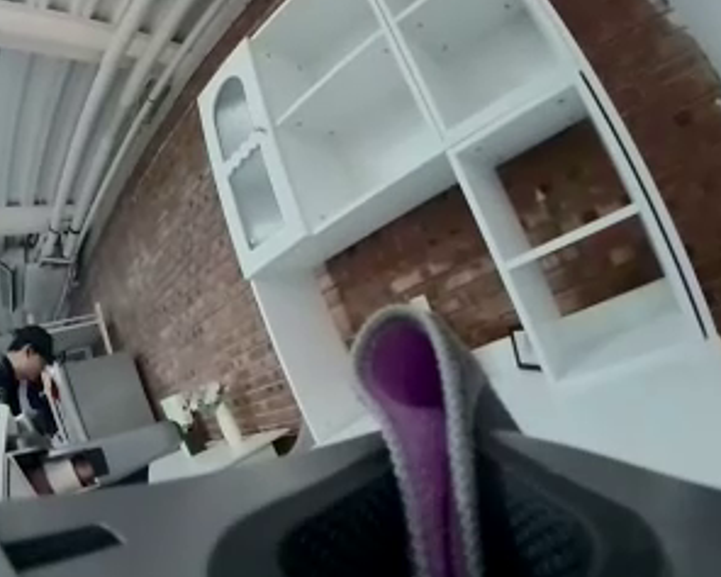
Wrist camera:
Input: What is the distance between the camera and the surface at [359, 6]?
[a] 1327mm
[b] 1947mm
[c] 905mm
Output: c
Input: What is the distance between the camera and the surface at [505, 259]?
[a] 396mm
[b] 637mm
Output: b
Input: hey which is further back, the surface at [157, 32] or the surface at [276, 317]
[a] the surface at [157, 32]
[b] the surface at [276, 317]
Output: a
